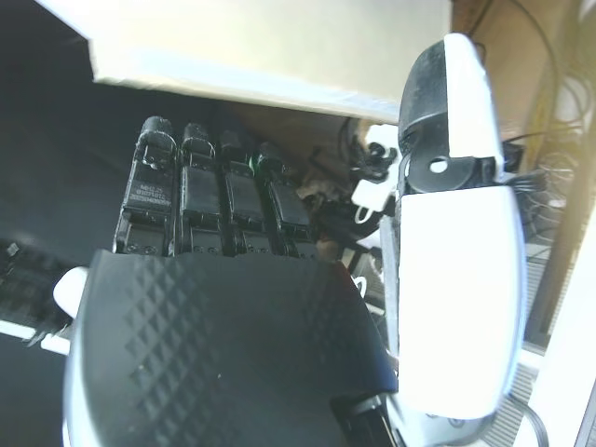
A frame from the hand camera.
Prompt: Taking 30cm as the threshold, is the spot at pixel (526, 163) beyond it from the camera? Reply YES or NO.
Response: YES

